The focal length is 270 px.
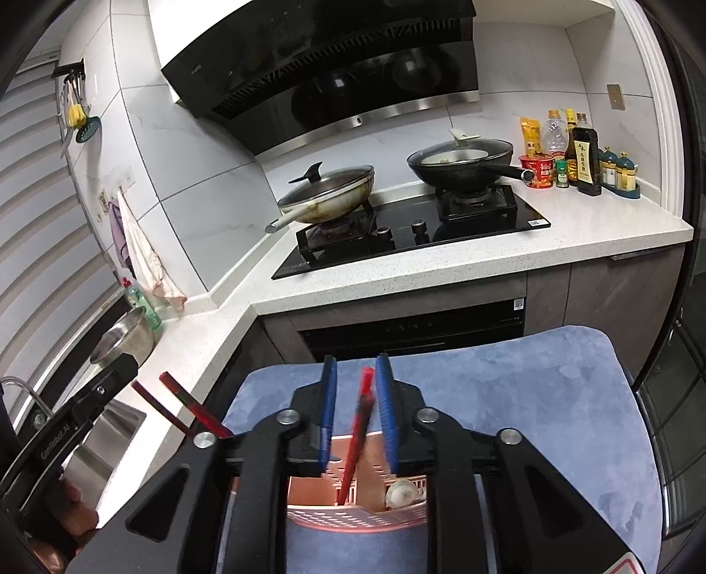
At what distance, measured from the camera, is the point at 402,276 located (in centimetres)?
56.1

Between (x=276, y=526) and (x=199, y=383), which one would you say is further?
(x=199, y=383)

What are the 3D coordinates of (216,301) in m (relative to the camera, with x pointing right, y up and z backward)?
(-0.403, -0.013, -0.726)

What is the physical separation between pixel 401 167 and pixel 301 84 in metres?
0.492

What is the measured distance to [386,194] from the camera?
101.4 centimetres

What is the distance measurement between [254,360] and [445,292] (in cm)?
50.2

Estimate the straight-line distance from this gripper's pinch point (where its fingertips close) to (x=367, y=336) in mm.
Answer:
578

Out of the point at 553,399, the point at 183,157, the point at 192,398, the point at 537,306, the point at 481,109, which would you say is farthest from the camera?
the point at 481,109

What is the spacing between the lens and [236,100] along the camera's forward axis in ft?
2.154

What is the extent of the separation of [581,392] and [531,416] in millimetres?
88

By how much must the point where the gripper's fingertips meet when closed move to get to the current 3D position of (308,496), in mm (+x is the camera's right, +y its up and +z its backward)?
(-49, -167, -93)

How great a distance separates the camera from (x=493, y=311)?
0.586m

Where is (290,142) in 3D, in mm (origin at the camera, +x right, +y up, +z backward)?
(-248, 589, -905)

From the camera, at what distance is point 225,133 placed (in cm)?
82.2

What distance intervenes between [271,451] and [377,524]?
0.255 meters

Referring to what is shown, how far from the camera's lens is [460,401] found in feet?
1.119

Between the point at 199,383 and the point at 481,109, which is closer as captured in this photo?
the point at 199,383

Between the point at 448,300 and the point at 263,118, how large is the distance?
2.824 ft

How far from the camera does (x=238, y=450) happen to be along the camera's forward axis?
0.224ft

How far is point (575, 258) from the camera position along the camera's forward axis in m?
0.446

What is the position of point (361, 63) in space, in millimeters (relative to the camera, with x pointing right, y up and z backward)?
(20, 724, -618)

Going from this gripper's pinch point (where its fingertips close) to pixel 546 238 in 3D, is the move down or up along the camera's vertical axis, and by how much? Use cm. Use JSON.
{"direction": "up", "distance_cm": 16.6}

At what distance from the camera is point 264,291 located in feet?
2.356

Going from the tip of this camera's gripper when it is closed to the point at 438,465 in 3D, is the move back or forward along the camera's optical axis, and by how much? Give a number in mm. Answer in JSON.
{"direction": "back", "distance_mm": 72}

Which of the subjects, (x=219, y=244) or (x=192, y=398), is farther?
(x=219, y=244)

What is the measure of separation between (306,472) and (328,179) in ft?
2.621

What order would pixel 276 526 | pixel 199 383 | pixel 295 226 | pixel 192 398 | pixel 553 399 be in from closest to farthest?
pixel 276 526 → pixel 192 398 → pixel 553 399 → pixel 199 383 → pixel 295 226
